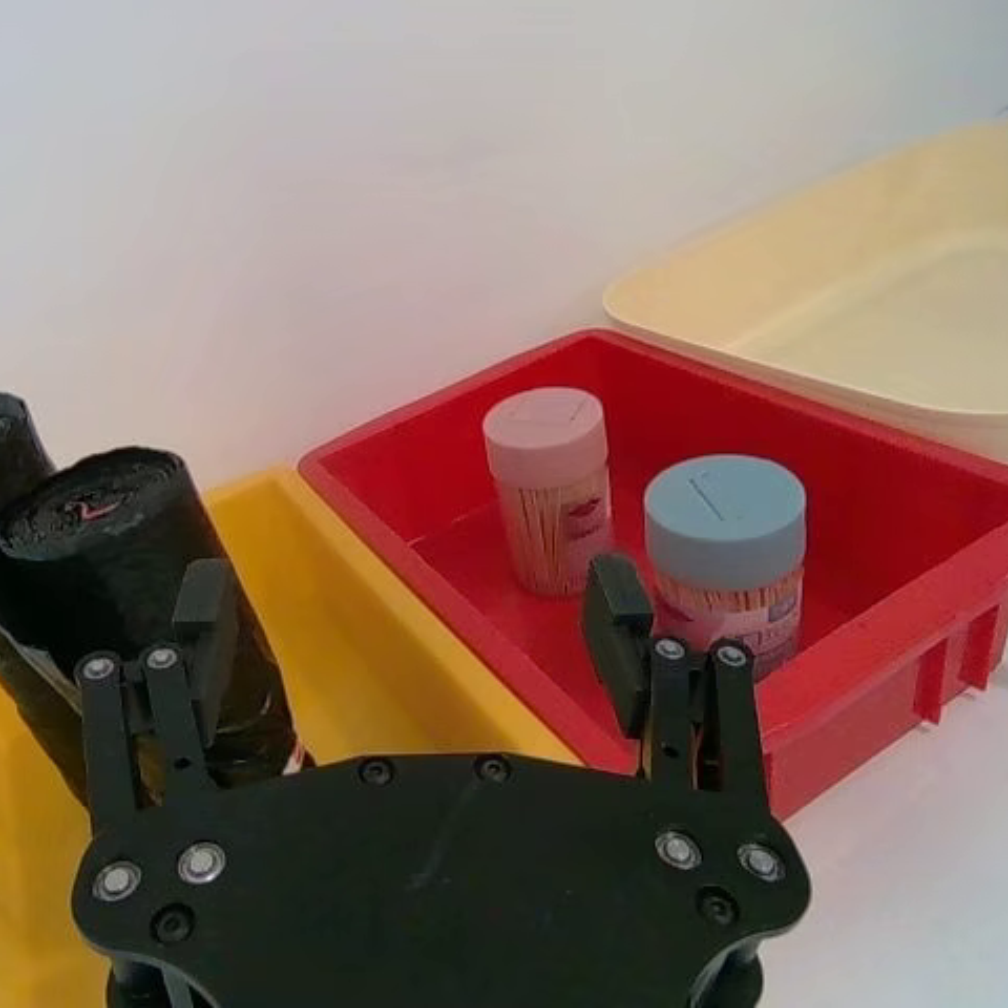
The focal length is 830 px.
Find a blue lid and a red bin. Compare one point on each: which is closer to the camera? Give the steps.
Blue lid: at (723, 551), depth ~ 27.1 cm
Red bin: at (906, 452), depth ~ 31.7 cm
Depths: 27.1 < 31.7
Answer: blue lid
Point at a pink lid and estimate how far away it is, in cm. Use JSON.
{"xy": [544, 429], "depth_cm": 36.1}
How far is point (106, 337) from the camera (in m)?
0.384
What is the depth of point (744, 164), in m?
0.575
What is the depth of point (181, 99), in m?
0.368
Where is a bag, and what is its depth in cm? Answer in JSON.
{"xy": [118, 559], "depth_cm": 18.6}
